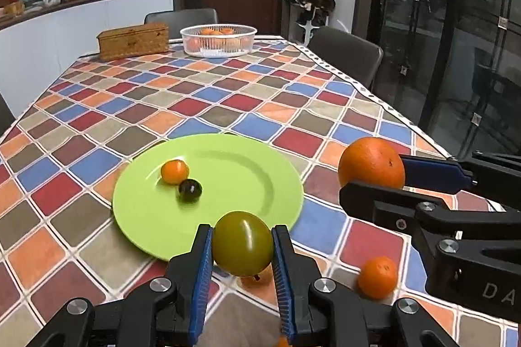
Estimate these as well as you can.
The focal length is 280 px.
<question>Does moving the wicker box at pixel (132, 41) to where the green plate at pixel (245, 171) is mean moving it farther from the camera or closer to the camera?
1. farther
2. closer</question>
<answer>2. closer</answer>
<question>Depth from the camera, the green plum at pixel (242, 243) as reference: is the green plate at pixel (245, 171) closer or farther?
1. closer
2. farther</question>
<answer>2. farther</answer>
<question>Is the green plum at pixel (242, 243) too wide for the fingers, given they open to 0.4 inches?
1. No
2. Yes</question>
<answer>2. Yes</answer>
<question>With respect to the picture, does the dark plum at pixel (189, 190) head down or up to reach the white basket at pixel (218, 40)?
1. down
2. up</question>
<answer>2. up</answer>
